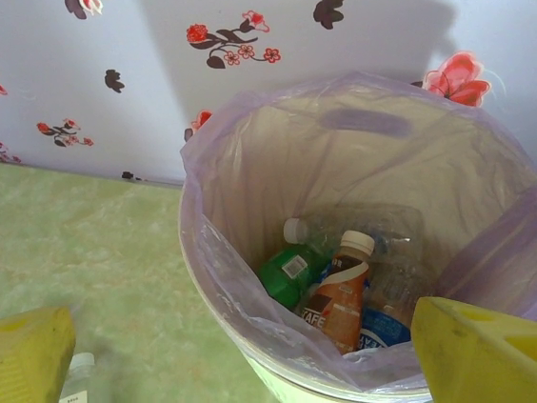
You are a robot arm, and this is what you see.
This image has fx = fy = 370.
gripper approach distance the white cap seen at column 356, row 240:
24.3 centimetres
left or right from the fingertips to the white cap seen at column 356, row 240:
Right
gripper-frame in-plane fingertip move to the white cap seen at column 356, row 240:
Right: 12.1 centimetres / down: 14.5 centimetres
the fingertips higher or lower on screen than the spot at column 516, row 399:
Higher
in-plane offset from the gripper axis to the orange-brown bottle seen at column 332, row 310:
Right: 8.9 centimetres / down: 18.7 centimetres
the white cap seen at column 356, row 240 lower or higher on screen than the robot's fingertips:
Higher
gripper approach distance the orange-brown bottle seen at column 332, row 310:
19.1 centimetres
